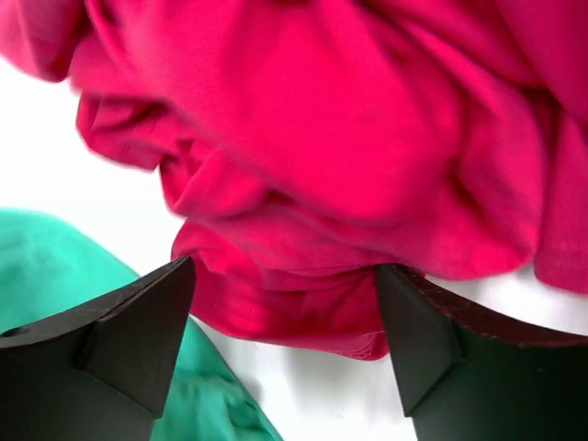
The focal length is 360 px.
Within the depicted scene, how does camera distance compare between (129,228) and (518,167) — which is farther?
(129,228)

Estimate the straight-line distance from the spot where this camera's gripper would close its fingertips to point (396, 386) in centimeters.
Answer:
7.8

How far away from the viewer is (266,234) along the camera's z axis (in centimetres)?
11.7

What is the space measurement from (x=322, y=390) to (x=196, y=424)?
0.246 ft

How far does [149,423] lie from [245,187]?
2.92 inches

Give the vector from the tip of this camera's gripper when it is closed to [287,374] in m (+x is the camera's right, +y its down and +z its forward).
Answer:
(0.001, 0.064, 0.044)

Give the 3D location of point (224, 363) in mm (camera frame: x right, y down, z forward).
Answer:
(-43, 82, 214)

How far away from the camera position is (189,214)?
0.388 ft

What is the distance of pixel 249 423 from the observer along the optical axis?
206 millimetres

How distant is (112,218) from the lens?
0.781 feet

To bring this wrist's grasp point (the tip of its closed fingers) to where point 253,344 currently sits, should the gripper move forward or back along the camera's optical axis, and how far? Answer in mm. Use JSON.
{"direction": "forward", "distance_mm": 52}

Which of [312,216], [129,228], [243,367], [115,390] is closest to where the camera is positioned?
[115,390]

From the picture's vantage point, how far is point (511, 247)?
0.368ft

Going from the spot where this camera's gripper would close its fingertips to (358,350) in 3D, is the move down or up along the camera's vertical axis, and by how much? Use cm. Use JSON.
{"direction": "down", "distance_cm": 3.6}

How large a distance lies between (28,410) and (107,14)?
104 mm

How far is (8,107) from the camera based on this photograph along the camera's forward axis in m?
0.271

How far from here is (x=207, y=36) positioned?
0.090 meters

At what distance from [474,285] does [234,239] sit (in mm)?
93

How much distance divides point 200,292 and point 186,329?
80 millimetres

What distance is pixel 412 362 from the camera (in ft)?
0.335

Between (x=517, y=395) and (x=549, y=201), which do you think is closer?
(x=517, y=395)

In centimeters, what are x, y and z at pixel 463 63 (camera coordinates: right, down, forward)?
(4.4, -4.2, 9.3)

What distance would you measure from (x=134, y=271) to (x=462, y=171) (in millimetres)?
211

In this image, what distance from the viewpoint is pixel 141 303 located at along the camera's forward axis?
99mm

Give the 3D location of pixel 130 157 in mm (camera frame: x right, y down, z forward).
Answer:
(-62, -26, 134)

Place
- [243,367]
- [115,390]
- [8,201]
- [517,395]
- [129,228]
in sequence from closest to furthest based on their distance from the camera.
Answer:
[517,395]
[115,390]
[243,367]
[129,228]
[8,201]

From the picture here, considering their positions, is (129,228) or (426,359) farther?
(129,228)
